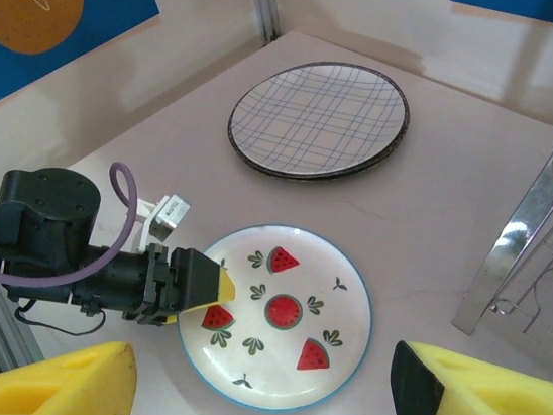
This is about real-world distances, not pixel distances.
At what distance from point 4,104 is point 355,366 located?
2.095 feet

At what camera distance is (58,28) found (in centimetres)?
61.1

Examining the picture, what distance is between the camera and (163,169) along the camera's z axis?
2.061ft

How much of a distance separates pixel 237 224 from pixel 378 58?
1.428 feet

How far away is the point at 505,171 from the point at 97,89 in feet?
2.179

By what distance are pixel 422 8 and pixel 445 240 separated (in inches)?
14.80

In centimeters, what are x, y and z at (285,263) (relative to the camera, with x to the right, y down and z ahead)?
(1.0, 6.7, 47.5)

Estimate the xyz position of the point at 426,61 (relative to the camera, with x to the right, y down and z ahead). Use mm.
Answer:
(249, -243, 675)

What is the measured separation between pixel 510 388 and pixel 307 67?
26.42 inches

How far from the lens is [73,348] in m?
0.447

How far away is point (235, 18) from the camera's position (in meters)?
0.834

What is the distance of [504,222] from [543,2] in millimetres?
277

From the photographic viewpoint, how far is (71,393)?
0.064 m

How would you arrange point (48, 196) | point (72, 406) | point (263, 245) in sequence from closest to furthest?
point (72, 406) → point (48, 196) → point (263, 245)

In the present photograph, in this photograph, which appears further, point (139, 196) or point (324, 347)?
point (139, 196)

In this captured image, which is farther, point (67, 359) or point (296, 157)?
point (296, 157)

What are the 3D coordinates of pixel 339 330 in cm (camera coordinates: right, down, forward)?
(6.7, 13.1, 42.0)

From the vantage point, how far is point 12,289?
1.030 feet

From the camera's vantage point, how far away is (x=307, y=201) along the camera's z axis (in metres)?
0.543

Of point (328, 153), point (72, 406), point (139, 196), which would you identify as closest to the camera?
point (72, 406)

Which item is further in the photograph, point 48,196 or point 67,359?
point 48,196

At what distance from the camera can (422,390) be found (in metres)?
0.078

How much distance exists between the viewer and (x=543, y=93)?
0.568 metres
